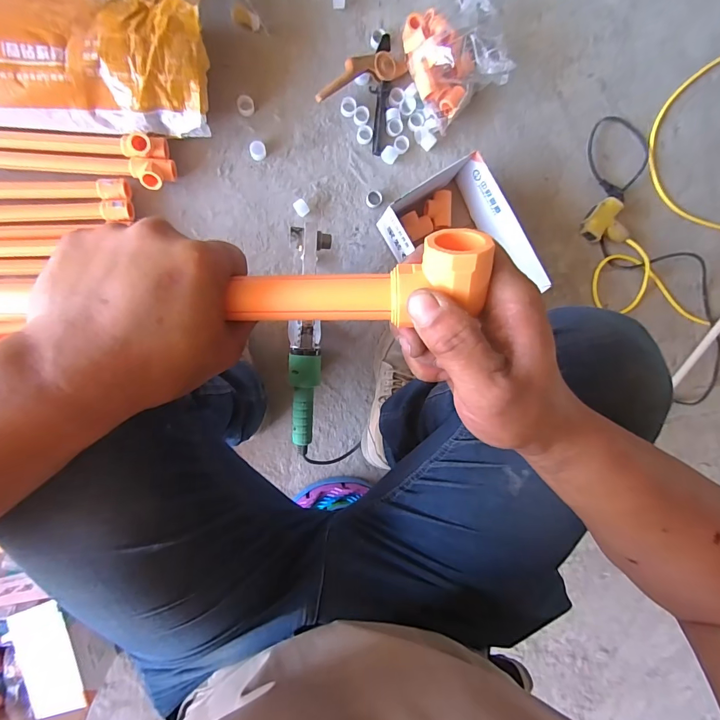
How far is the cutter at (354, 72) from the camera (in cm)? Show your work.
Edges: (387, 32), (320, 102)
Real size across the line of sight ≈ 17.8 cm
Size in pixels = √((387 - 320)² + (102 - 32)²) = 97 px
Focal length ≈ 390 px
Depth = focal length · real size / size in pixels = 390 · 17.8 / 97 = 71.6 cm
